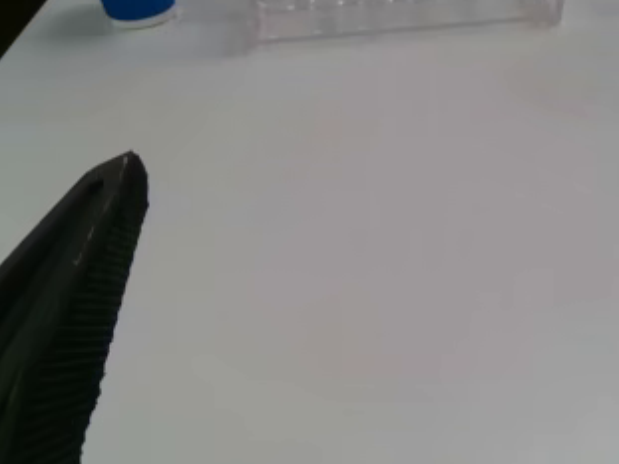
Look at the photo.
measured depth of the spot at pixel 502,317:
278 millimetres
measured depth of the spot at pixel 180,48:
495 millimetres
measured depth of the spot at pixel 590,86:
401 millimetres
measured depth of the spot at pixel 572,373:
255 millimetres
measured depth of the spot at pixel 538,88:
405 millimetres
measured depth of the spot at pixel 600,401:
245 millimetres
